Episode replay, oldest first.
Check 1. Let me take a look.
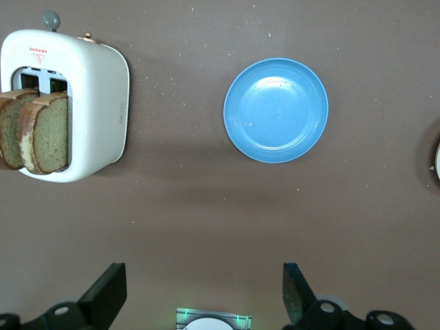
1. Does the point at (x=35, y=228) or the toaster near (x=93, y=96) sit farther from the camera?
The point at (x=35, y=228).
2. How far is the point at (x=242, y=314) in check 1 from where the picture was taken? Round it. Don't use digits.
Twenty-seven inches.
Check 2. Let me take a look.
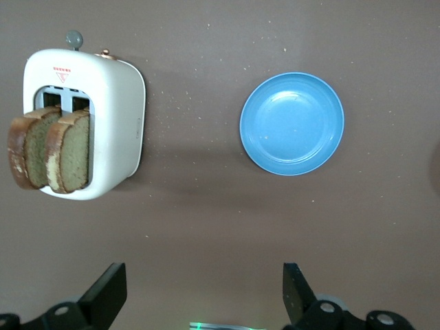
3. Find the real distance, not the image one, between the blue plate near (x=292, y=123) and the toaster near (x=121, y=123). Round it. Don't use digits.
Twelve inches.
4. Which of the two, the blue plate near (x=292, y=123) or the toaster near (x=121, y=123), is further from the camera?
The blue plate.
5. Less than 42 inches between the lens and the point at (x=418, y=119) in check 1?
Yes.
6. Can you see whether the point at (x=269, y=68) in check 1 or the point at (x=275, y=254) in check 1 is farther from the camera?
The point at (x=275, y=254) in check 1.
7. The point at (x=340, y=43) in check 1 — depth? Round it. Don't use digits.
Nineteen inches.
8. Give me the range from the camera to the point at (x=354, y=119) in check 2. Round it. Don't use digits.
Twenty-one inches.
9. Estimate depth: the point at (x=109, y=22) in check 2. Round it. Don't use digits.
Nineteen inches.
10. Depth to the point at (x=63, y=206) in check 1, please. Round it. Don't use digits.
Twenty-four inches.
